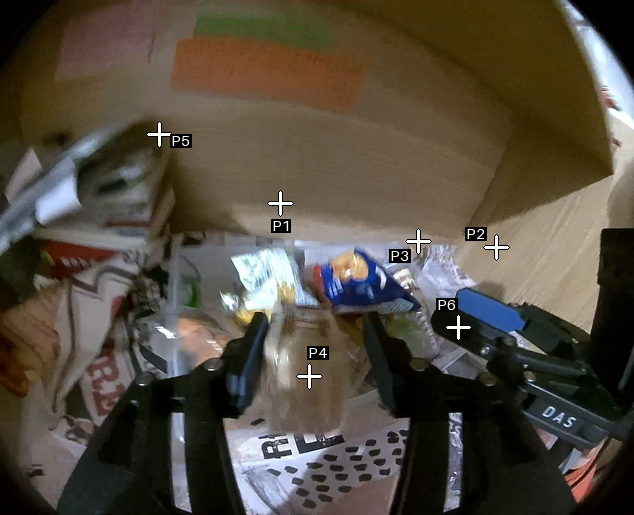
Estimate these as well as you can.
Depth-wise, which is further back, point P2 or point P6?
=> Point P2
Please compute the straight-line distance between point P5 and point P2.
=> 20.9 in
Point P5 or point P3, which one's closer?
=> Point P5
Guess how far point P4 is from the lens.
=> 4.3 in
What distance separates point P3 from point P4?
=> 14.6 in
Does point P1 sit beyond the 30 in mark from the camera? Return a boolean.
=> False
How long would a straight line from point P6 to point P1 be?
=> 9.9 in
